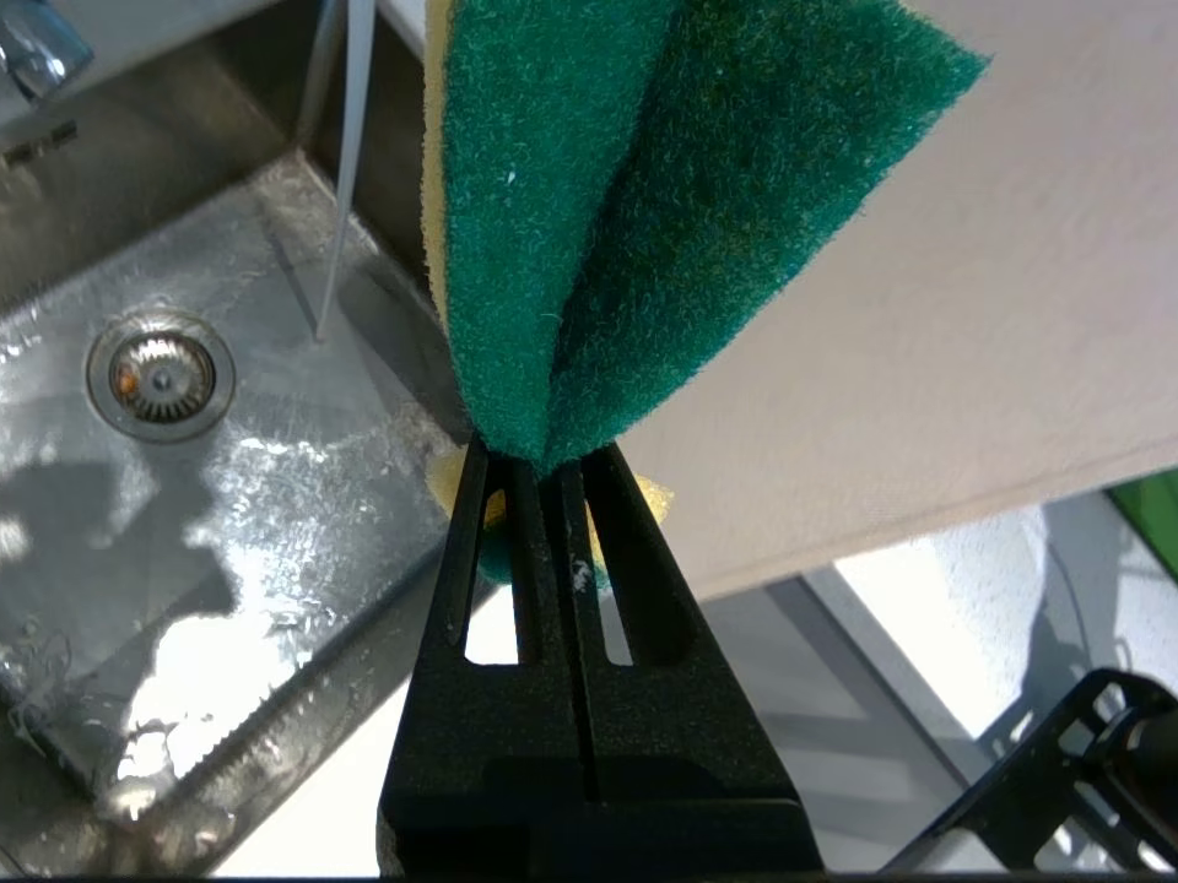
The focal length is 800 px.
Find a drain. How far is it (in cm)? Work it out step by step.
Position in the image: (160, 366)
Edge pixels: (88, 386), (232, 368)
Span in pixels = sqrt((232 - 88)**2 + (386 - 368)**2) = 145 px
Real span ~ 11.2 cm
Distance = focal length * real span / span in pixels = 800 * 11.2 / 145 = 61.8 cm
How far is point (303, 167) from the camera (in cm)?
73.5
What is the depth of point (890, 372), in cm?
29.0
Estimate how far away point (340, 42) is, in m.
0.606
